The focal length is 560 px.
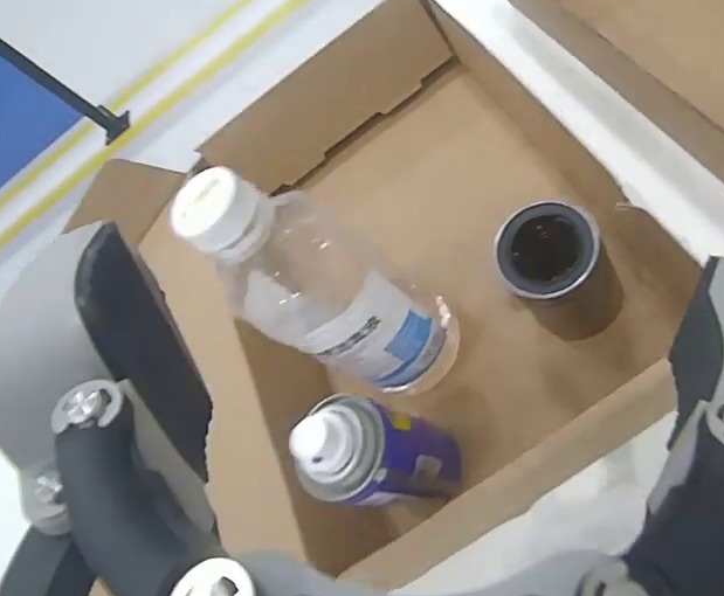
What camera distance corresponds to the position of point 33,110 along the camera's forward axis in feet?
7.58

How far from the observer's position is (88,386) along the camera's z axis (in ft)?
0.31

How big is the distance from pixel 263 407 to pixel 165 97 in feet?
7.38

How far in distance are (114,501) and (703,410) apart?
3.37 inches

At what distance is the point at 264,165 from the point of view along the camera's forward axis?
1.443ft

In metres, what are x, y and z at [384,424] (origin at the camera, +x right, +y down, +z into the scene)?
(0.010, 0.053, 0.245)

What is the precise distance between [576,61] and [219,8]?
2.22 meters

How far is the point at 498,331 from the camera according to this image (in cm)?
32.5

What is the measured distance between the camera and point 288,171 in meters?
0.45

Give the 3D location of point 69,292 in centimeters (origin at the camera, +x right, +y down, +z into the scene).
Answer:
(-5.0, -0.1, 10.1)

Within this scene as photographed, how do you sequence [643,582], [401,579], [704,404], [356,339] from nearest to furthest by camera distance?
[643,582]
[704,404]
[356,339]
[401,579]

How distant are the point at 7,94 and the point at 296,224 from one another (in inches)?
100.67

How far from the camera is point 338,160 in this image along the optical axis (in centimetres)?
44.3

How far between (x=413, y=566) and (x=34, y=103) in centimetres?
259.8

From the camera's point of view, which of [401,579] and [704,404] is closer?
[704,404]

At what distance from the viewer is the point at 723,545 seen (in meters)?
0.07

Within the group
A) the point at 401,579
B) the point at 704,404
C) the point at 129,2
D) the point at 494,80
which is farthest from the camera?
the point at 129,2

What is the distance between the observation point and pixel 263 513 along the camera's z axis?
29.1 cm

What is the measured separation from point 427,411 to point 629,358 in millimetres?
116

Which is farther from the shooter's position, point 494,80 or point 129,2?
point 129,2

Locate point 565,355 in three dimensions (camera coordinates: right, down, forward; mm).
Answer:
(110, 32, 301)

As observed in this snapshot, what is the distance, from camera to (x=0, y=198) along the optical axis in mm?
2614

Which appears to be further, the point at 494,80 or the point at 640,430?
the point at 494,80
